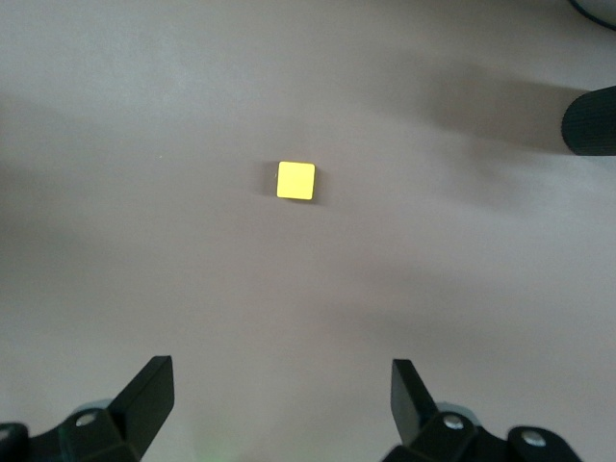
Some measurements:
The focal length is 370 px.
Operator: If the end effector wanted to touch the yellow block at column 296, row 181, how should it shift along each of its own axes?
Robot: 0.5 centimetres left, 8.9 centimetres up, 37.2 centimetres forward
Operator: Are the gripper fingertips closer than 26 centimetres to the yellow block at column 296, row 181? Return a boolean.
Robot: False
